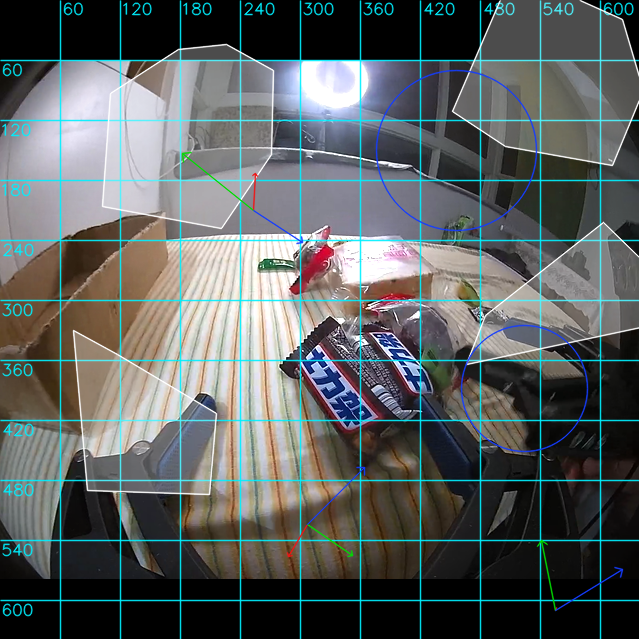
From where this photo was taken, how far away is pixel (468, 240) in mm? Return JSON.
{"answer_mm": 849}
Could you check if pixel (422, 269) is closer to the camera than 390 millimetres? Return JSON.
{"answer": true}
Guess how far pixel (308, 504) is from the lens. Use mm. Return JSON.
{"answer_mm": 78}
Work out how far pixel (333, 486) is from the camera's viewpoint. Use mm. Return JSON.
{"answer_mm": 86}
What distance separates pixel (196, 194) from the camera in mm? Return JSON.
{"answer_mm": 628}
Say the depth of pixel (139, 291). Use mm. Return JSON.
{"answer_mm": 170}
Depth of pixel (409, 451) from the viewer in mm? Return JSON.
{"answer_mm": 102}
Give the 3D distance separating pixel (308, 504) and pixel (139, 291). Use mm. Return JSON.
{"answer_mm": 201}
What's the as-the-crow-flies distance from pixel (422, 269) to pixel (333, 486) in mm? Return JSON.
{"answer_mm": 175}
